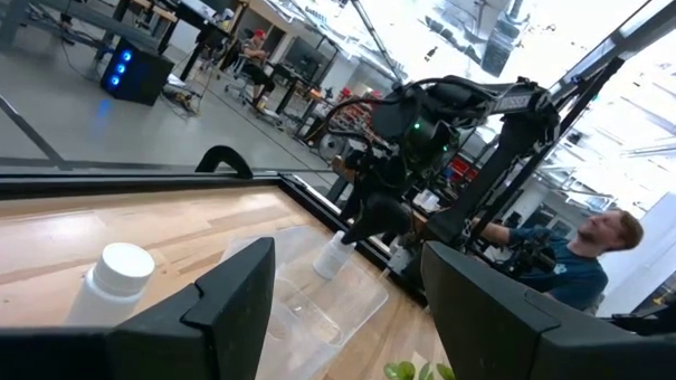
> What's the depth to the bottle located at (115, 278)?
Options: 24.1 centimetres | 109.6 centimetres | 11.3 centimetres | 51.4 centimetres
24.1 centimetres
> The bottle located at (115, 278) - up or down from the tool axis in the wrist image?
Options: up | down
down
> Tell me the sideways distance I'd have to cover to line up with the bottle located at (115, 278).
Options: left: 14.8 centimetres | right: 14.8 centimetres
left: 14.8 centimetres
